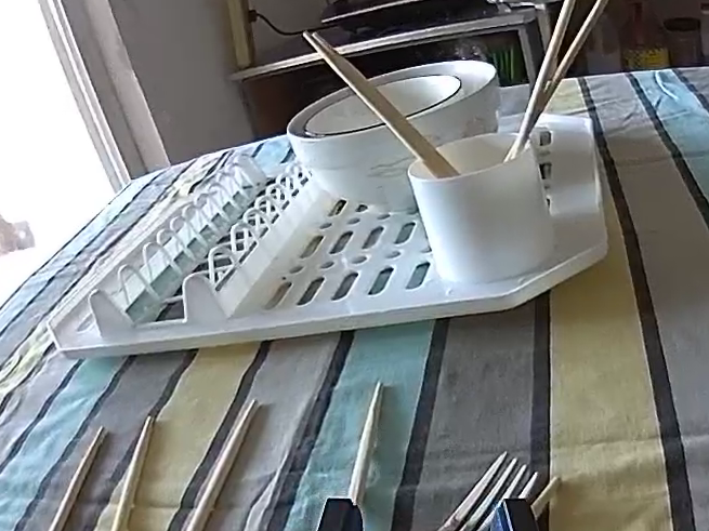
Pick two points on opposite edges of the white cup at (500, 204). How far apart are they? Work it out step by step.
Actual size ≈ 6.4 cm
Opposite edges: (424, 225), (544, 192)
Apparent size = sqrt((544 - 424)^2 + (225 - 192)^2) = 124 px
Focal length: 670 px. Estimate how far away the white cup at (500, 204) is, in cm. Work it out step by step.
Distance from the camera = focal length * actual size / apparent size = 670 * 6.4 / 124 = 34.6 cm
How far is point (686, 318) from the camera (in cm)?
30.0
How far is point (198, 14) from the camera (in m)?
1.327
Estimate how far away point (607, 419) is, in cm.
26.2
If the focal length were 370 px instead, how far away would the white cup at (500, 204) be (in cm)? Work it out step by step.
Distance from the camera = focal length * actual size / apparent size = 370 * 6.4 / 124 = 19.1 cm
